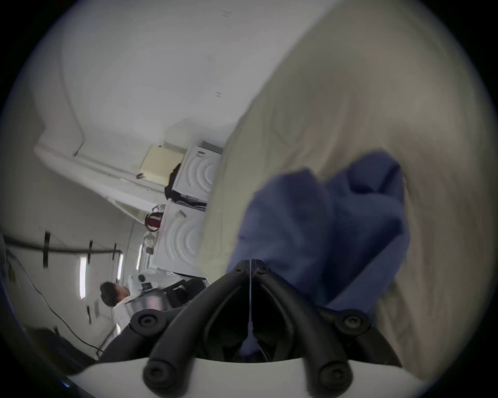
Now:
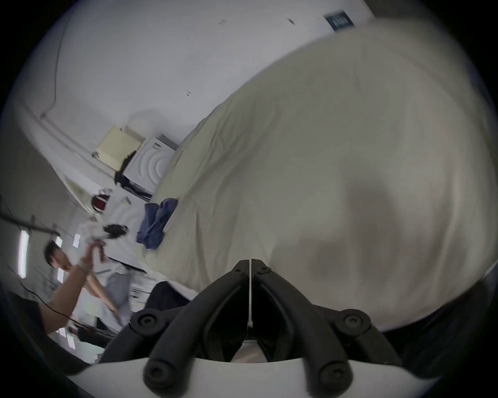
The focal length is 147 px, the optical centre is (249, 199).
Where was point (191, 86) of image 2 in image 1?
[218, 85]
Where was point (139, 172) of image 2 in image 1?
[189, 184]
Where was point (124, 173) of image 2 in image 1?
[173, 188]
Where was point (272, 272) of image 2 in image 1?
on the gripper
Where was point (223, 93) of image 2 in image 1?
[254, 84]
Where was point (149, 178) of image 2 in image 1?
[199, 187]
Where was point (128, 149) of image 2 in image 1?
[172, 163]
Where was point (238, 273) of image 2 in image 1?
on the gripper
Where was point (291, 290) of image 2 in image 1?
on the gripper
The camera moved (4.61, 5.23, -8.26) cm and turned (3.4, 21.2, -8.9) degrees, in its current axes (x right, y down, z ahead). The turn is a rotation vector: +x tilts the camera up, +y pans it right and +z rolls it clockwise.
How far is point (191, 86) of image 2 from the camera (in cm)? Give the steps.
Match in image 1: (218, 85)
Lens distortion: too large to triangulate
Depth by eye: about 91.2 cm
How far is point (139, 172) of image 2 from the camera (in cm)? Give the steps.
Match in image 1: (189, 184)
Lens distortion: too large to triangulate
Depth by eye: about 106.7 cm
